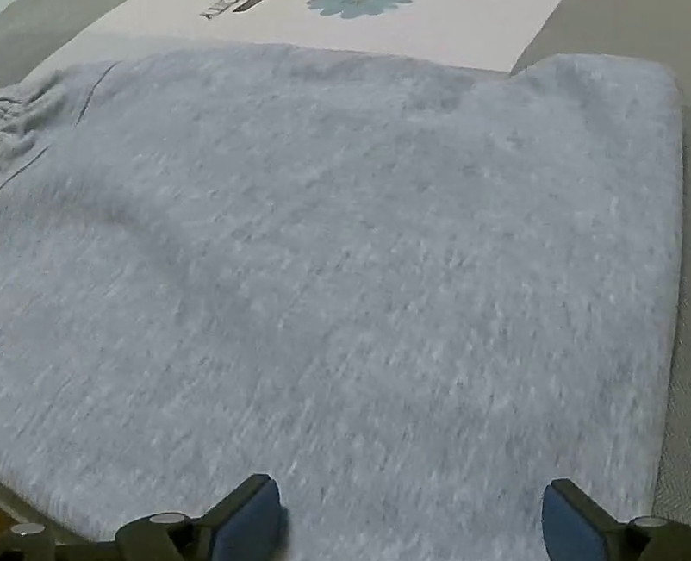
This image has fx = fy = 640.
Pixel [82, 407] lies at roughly 0.184m from the camera.
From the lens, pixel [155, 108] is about 0.267m away.
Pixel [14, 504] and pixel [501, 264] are 0.169m apart.
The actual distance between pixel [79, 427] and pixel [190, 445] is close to 0.037m.
